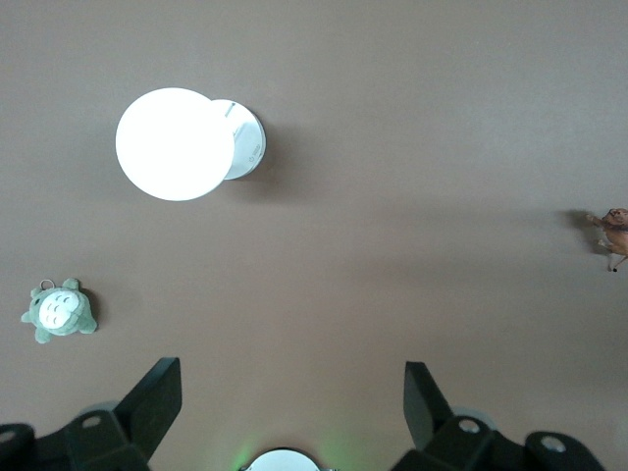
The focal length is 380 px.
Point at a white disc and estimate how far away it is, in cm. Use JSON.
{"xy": [173, 139], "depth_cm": 36.6}
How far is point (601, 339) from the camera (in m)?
0.653
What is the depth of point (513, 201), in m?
0.612
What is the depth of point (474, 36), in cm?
56.4
